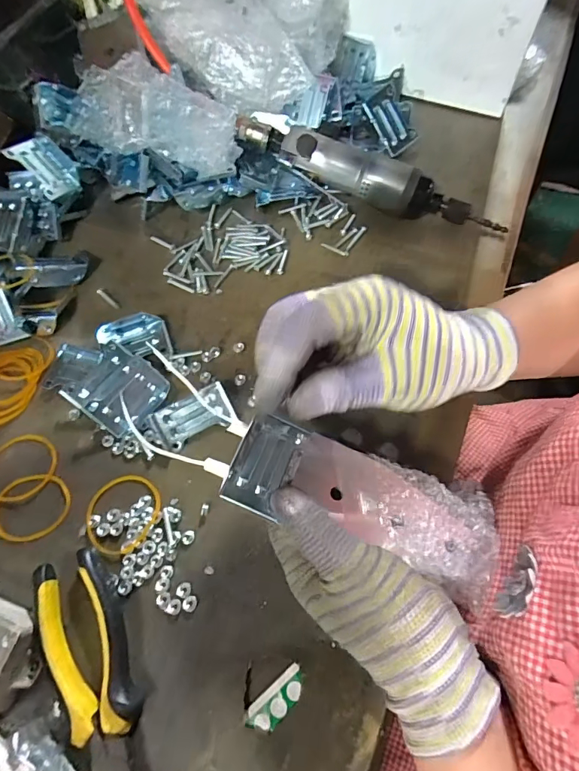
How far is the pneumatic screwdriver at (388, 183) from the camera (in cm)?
39.3
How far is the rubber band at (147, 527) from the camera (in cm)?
31.3
